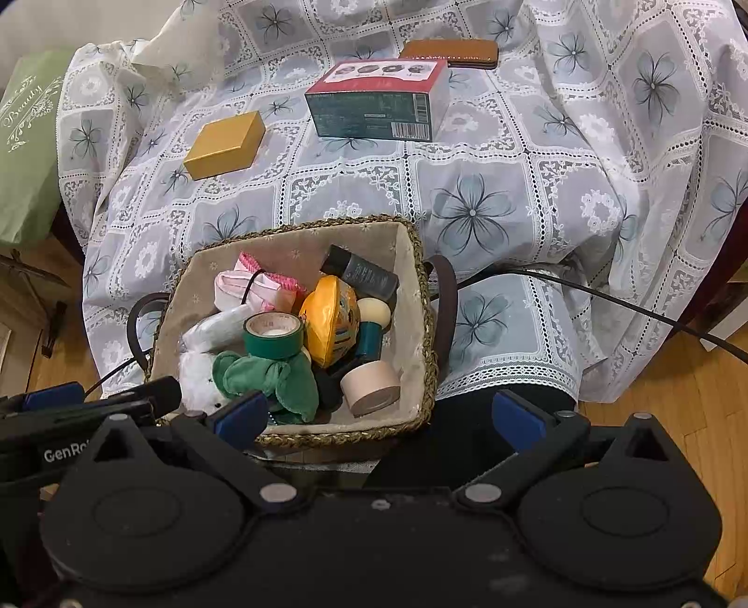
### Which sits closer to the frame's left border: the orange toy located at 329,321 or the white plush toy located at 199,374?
The white plush toy.

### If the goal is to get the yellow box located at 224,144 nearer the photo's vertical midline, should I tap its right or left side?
Left.

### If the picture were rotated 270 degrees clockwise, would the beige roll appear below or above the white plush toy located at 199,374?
Above.

